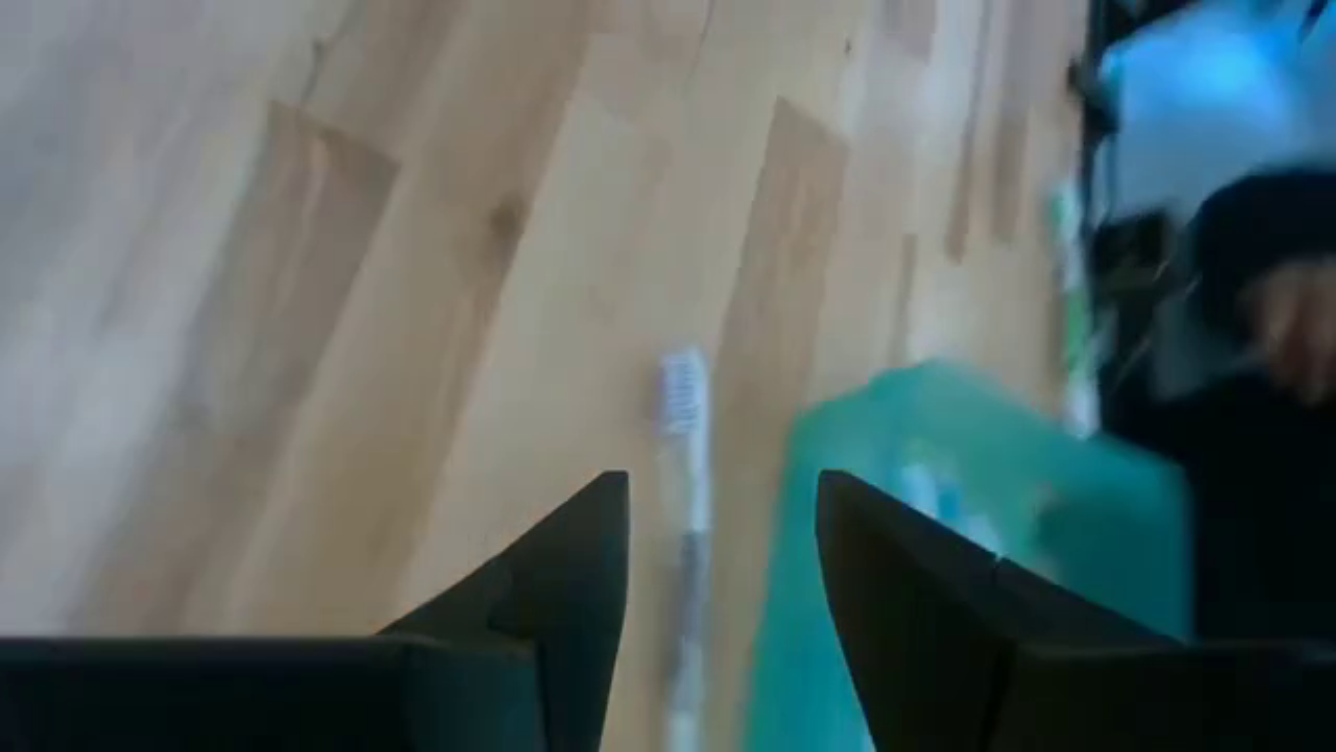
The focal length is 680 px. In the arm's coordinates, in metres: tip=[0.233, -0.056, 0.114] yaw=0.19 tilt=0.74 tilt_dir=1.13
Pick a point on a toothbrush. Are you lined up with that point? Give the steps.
Toothbrush: at (683, 372)
Where the gripper would land if lowered straight down: (513, 522)
Gap right in the image: about 0.059 m
Gap up in the image: about 0.056 m
Image right, in the arm's axes = (cos(yaw), sin(yaw)) = (cos(0.19), sin(0.19)) = (0.982, 0.189)
Image up, in the arm's axes = (-sin(yaw), cos(yaw)) = (-0.189, 0.982)
Move = gap right * image right + gap up * image up = 0.059 * (0.982, 0.189) + 0.056 * (-0.189, 0.982) = (0.047, 0.066) m
Target = tip + move = (0.233, -0.056) + (0.047, 0.066) = (0.280, 0.010) m
Length of the move = sqrt(0.047^2 + 0.066^2) = 0.081 m
Lined up (within 0.02 m)? 0.081 >= 0.02, so no
